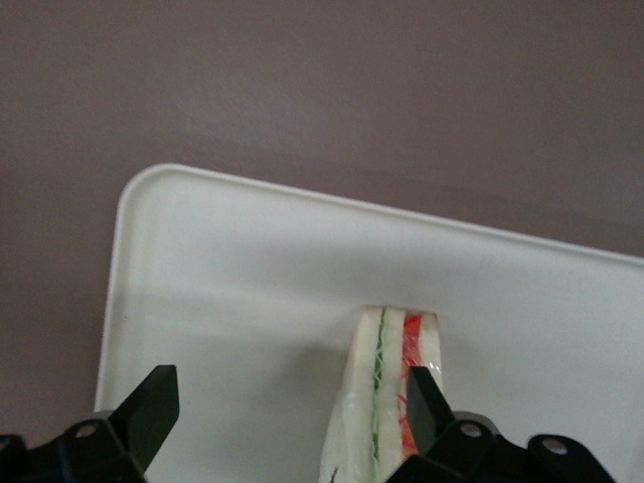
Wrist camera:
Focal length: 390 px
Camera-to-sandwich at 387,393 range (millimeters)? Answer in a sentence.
From where the picture was taken, the sandwich at 387,393 is about 193 millimetres away.
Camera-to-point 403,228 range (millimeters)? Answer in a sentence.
From where the picture was taken, point 403,228 is about 241 millimetres away.
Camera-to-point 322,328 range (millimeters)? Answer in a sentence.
From where the picture was taken, point 322,328 is about 251 millimetres away.
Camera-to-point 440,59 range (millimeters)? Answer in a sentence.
From where the picture was taken, point 440,59 is about 227 millimetres away.
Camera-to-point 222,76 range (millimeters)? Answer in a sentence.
From where the picture was taken, point 222,76 is about 232 millimetres away.
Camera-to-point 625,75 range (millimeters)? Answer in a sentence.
From where the picture was taken, point 625,75 is about 226 millimetres away.
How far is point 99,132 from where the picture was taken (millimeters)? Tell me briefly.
Point 99,132 is at a depth of 238 millimetres.
